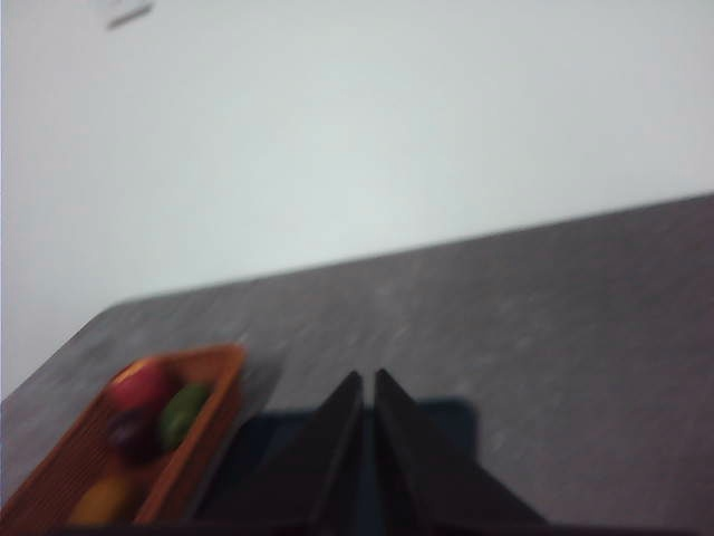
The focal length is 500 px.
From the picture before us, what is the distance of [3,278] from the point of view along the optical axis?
43.31 inches

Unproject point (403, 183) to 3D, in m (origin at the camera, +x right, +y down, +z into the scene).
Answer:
(0.058, -0.129, 0.781)

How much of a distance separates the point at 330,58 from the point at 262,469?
711mm

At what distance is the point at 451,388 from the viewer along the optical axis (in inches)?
20.96

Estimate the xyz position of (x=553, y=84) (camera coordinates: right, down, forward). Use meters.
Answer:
(0.245, -0.238, 0.659)

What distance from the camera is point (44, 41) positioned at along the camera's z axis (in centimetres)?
80.8

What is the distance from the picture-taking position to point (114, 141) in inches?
34.13

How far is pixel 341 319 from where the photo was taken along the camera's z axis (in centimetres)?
71.4

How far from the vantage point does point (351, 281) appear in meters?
0.803

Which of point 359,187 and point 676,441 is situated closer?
point 676,441

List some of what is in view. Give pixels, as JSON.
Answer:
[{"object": "dark plate", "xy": [446, 430]}]

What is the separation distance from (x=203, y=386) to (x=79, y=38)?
60.3 cm

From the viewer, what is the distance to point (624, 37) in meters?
0.613

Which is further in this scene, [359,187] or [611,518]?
[359,187]

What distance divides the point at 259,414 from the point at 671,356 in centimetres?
43.6

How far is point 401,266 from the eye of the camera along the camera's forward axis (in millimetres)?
797

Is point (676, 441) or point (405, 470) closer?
point (405, 470)

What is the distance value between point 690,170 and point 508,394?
421 millimetres
